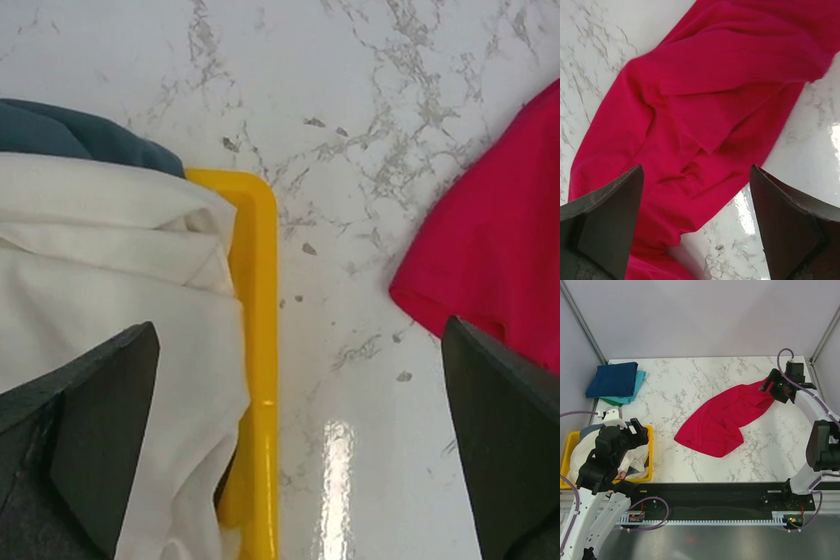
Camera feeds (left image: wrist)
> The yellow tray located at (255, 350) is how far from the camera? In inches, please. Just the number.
11.6
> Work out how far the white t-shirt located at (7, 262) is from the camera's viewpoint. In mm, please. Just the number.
234
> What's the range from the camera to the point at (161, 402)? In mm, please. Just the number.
259
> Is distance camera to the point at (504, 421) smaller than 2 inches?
No.
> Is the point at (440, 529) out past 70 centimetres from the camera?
No.
